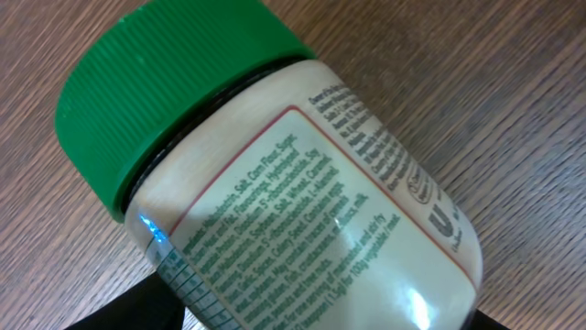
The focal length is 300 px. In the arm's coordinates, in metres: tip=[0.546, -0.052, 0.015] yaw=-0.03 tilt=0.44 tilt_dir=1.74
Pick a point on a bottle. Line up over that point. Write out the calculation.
Bottle: at (294, 225)
Spot straight below the gripper: (295, 251)
Offset right in the image ≈ 0.005 m
Offset up in the image ≈ 0.023 m
Image right, in the arm's axes = (cos(yaw), sin(yaw)) = (cos(-0.03), sin(-0.03)) = (1.000, -0.030)
Image up, in the arm's axes = (-sin(yaw), cos(yaw)) = (0.030, 1.000)
Move = offset right × image right + offset up × image up = 0.005 × (1.000, -0.030) + 0.023 × (0.030, 1.000) = (0.006, 0.023) m
New position = tip + move = (0.546, -0.052) + (0.006, 0.023) = (0.552, -0.029) m
Length of the move = √(0.006² + 0.023²) = 0.024 m
Lined up to begin with (within 0.02 m)? 0.024 ≥ 0.02, so no
